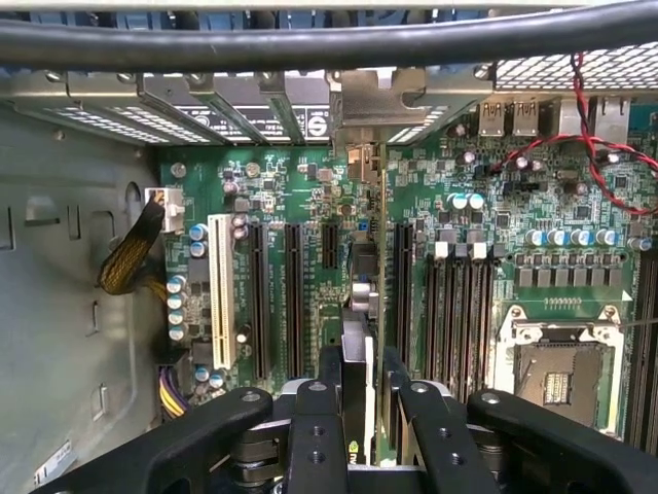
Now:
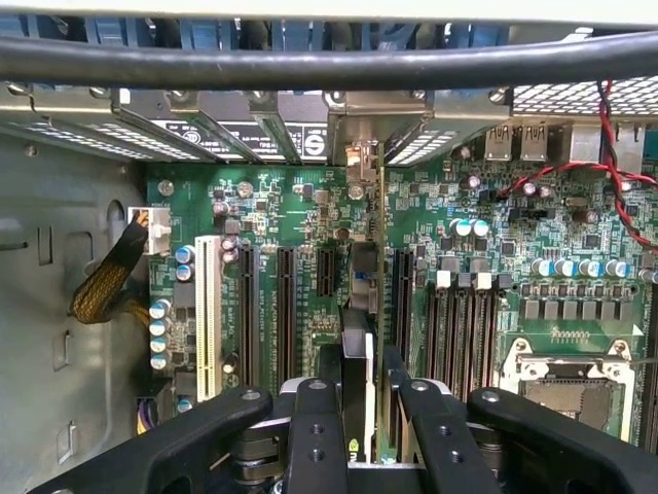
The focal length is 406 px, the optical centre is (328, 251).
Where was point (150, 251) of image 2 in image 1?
[166, 229]
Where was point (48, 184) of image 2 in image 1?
[75, 166]
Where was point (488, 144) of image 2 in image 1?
[482, 121]
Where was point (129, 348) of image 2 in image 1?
[148, 321]
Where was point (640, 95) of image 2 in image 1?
[621, 69]
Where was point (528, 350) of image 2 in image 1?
[523, 316]
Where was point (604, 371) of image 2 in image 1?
[594, 334]
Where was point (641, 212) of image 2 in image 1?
[629, 183]
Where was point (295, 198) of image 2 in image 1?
[300, 177]
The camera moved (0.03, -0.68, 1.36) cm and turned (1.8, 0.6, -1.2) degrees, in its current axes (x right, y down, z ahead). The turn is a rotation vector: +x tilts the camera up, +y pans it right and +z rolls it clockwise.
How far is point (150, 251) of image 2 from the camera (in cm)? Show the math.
In image 1: (166, 229)
Lens distortion: small
With the camera's turn undone = (166, 229) rotated by (-1.8, -0.6, 1.2) degrees = (162, 238)
Shift in y = 238 - 251 = -13 px
Pixels from centre = 238 - 251 = -13 px
Depth = (focal length · move down - pixels from centre · move ahead) / shift = (406 · (-0.68) - (-13) · 1.36) / (-13) = (-276.08 - (-17.68)) / (-13) = -258.4 / (-13) = 19.9 cm
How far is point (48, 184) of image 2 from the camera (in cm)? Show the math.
In image 1: (75, 166)
Lens distortion: small
With the camera's turn undone = (75, 166) rotated by (-1.8, -0.6, 1.2) degrees = (72, 173)
Shift in x = 72 - 48 = 24 px
Pixels from centre = 72 - 328 = -256 px
Depth = (focal length · move right - pixels from centre · move ahead) / shift = (406 · 0.03 - (-256) · 1.36) / 24 = (12.18 - (-348.16)) / 24 = 360.34 / 24 = 15.0 cm
